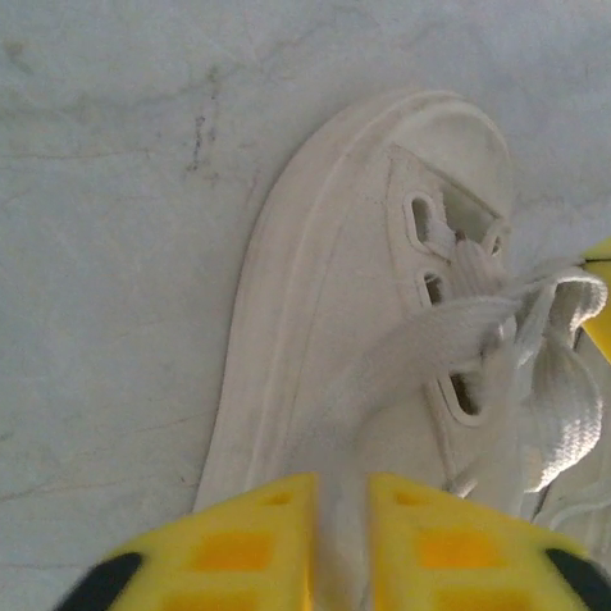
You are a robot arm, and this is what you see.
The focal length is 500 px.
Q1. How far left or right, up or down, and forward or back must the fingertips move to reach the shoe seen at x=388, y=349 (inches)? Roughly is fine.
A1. right 1 in, up 0 in, forward 2 in

